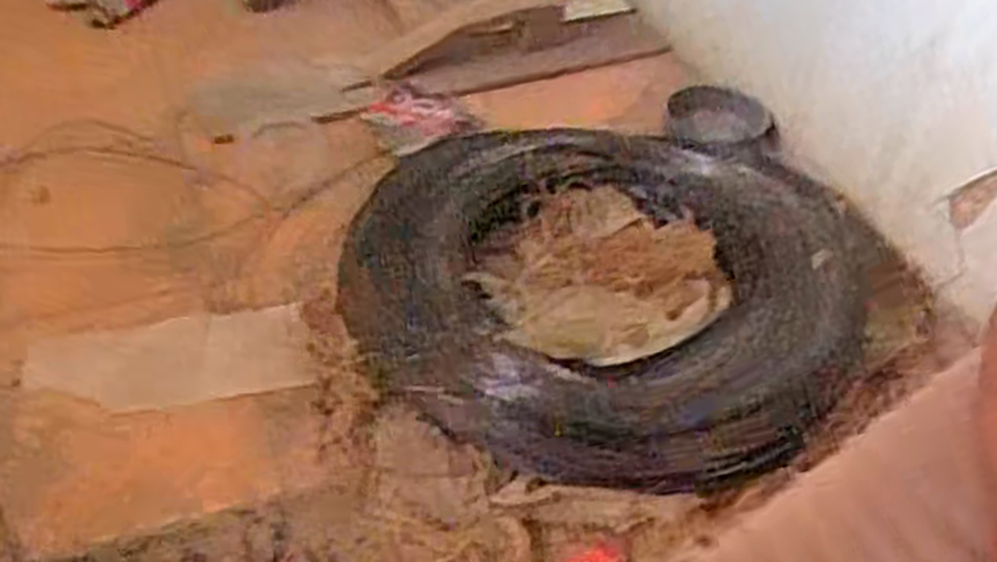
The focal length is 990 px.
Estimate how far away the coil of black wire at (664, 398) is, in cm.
71.6
